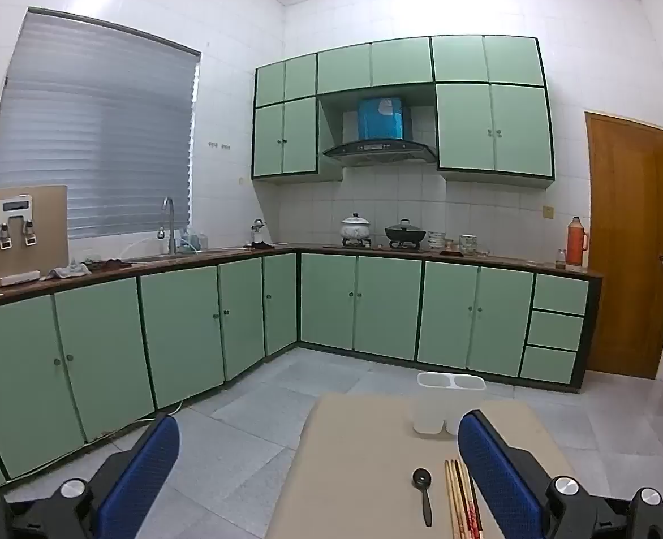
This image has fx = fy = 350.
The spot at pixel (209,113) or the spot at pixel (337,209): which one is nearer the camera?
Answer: Of the two, the spot at pixel (209,113) and the spot at pixel (337,209), the one nearest the camera is the spot at pixel (209,113).
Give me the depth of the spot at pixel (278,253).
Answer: The camera's distance to the spot at pixel (278,253) comes out to 2.41 m.
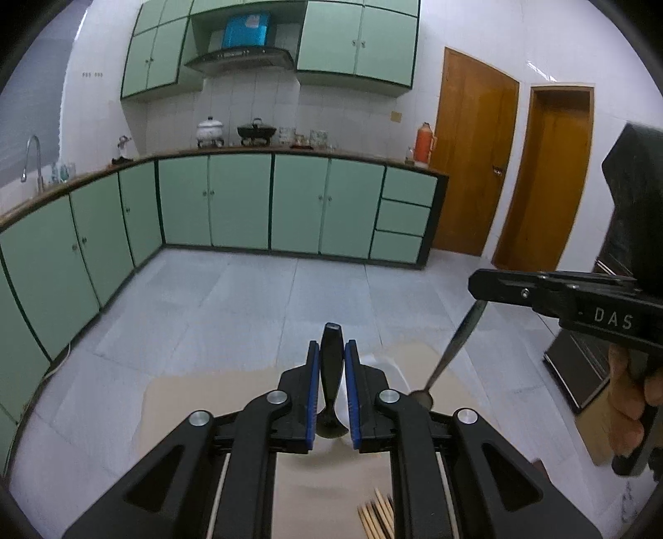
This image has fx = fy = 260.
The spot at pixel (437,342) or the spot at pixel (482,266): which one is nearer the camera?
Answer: Of the two, the spot at pixel (437,342) and the spot at pixel (482,266), the one nearest the camera is the spot at pixel (437,342).
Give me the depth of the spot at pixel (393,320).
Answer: The camera's distance to the spot at pixel (393,320) comes out to 1.41 m.
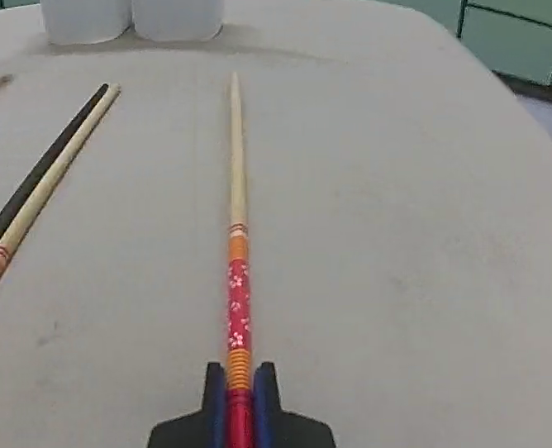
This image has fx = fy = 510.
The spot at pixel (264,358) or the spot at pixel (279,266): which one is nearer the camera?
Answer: Of the two, the spot at pixel (264,358) and the spot at pixel (279,266), the one nearest the camera is the spot at pixel (264,358).
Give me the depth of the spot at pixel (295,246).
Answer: The camera's distance to the spot at pixel (295,246) comes out to 0.18 m.
